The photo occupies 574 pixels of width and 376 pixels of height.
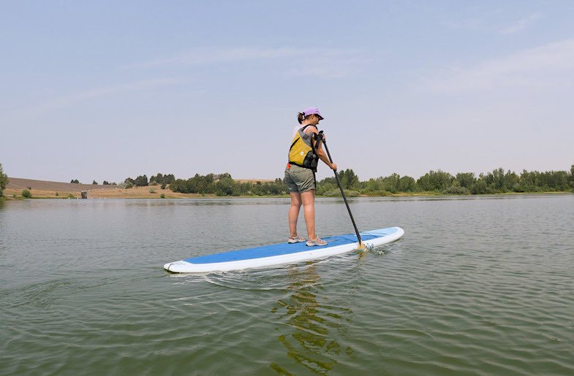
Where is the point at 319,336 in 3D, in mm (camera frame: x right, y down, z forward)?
(390, 1770, 4219)

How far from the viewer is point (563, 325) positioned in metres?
4.57

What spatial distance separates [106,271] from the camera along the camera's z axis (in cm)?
827

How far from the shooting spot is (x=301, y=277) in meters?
7.22

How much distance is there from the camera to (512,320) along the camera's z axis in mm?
4758

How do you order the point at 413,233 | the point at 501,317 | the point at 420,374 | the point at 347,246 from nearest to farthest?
1. the point at 420,374
2. the point at 501,317
3. the point at 347,246
4. the point at 413,233

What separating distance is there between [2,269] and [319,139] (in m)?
8.44

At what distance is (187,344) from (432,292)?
4.21 m

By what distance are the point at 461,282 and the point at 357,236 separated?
150 inches

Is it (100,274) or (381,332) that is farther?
(100,274)

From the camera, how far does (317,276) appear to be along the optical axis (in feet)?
24.0

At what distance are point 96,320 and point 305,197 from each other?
18.0 feet

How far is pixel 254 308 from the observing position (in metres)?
5.32

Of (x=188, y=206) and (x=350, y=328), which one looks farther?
(x=188, y=206)

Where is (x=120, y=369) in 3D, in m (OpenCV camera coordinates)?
(-1.63, 1.79, 3.49)

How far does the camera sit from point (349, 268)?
26.6 ft

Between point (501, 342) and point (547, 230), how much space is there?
14281 millimetres

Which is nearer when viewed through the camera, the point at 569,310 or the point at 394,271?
the point at 569,310

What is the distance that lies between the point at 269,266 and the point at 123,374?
504 centimetres

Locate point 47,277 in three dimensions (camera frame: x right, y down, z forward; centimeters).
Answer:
(-518, 193, 770)

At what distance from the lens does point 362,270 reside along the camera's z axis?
311 inches

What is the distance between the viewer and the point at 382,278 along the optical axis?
7.14 metres

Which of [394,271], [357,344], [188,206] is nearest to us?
[357,344]
